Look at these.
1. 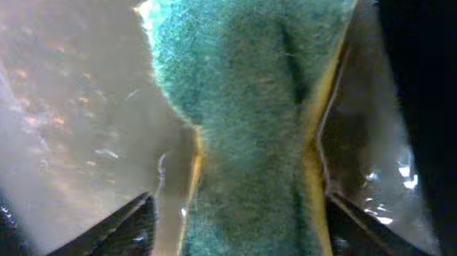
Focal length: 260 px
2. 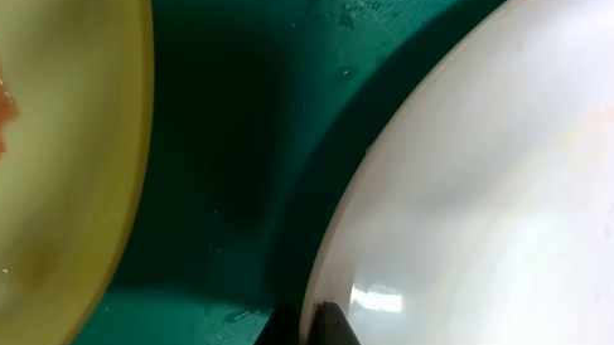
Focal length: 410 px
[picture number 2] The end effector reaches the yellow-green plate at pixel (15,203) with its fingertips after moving 5.8 cm to the left, 3.2 cm up and 0.0 cm back.
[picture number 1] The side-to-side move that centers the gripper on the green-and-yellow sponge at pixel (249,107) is 0.3 cm to the right.
